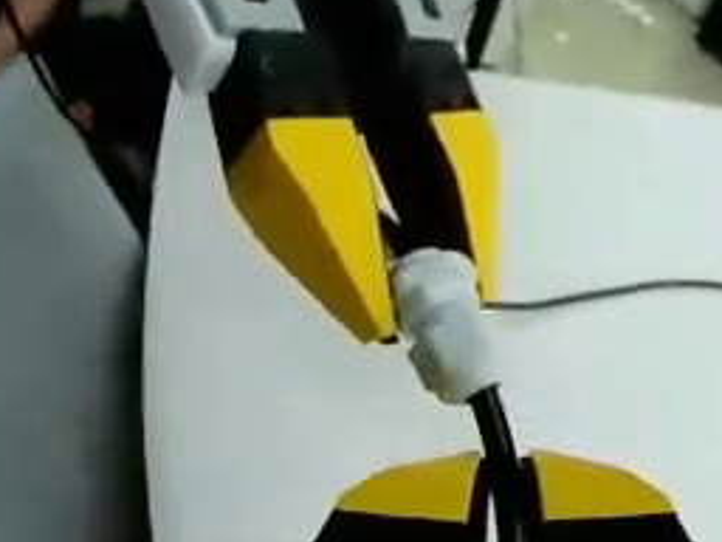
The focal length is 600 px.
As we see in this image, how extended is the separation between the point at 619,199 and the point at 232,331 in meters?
0.408

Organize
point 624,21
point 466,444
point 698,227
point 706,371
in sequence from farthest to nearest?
point 624,21
point 698,227
point 706,371
point 466,444

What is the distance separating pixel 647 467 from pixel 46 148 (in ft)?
1.429

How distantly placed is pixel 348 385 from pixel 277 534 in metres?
0.111

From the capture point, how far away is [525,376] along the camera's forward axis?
407 millimetres

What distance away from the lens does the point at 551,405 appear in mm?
393

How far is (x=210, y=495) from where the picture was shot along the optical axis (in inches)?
12.33

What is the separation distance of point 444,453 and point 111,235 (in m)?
0.259

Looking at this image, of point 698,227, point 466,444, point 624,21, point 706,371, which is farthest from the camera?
point 624,21

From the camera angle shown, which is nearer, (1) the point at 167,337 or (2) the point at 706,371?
(1) the point at 167,337

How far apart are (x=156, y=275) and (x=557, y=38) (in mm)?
2886

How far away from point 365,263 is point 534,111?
0.592 metres

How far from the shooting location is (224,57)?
0.386 feet

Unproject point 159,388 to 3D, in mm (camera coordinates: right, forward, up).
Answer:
(-125, 349, -74)

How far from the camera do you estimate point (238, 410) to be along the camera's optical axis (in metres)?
0.352

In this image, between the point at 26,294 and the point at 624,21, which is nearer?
the point at 26,294

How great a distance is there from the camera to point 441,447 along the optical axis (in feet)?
1.183

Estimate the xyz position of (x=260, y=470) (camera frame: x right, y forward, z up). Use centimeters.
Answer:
(-6.1, 33.0, -11.5)

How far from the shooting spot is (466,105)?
145mm

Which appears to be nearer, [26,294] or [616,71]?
[26,294]

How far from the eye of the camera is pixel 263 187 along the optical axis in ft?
0.399

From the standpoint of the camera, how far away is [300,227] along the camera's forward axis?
0.397 ft

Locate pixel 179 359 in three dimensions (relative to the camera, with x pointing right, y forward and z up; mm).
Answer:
(-116, 365, -58)
